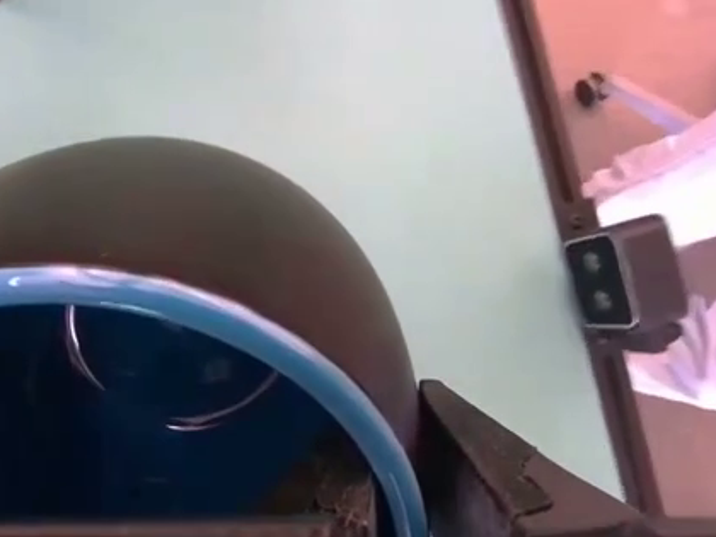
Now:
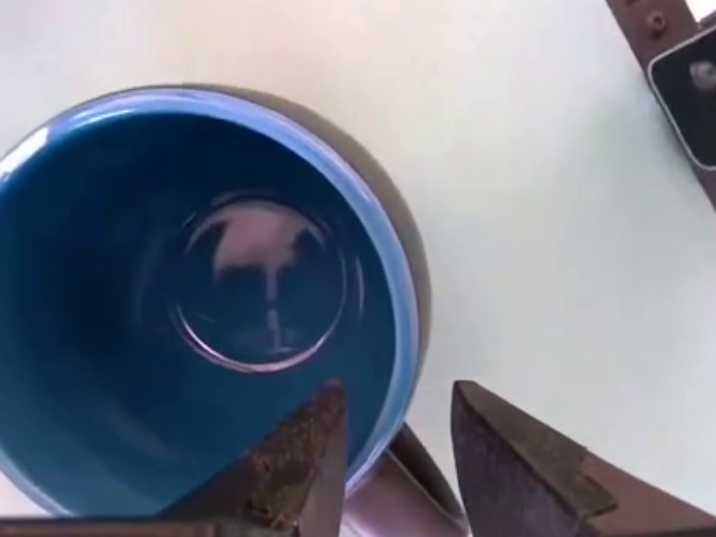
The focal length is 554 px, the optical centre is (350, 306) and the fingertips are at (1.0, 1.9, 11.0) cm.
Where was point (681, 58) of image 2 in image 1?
[582, 247]
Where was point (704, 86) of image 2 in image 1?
[591, 269]
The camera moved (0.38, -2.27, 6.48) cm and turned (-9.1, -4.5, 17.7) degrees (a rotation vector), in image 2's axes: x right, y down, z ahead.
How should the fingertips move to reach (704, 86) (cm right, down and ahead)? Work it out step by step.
In image 1: (591, 269)
Lens distortion: small
Corrected for the turn = (591, 269) rotated by (9.1, 4.5, -17.7) degrees = (615, 92)
Shift in x = 615 - 704 = -89 px
Pixels from centre = 615 - 350 = 265 px
Depth = (focal length * move right - pixels from centre * move ahead) / shift = (554 * 0.38 - 265 * 6.48) / (-89) = (210.52 - 1717.2) / (-89) = -1506.68 / (-89) = 16.9 cm
Right of the camera ~ 10.9 cm
Down from the camera ~ -6.9 cm
Offset = (right, down, depth) - fingertips = (10.9, -6.9, 16.9) - (1.0, 1.9, 11.0) = (9.9, -8.8, 5.9) cm
Is that point where the fingertips would close? no
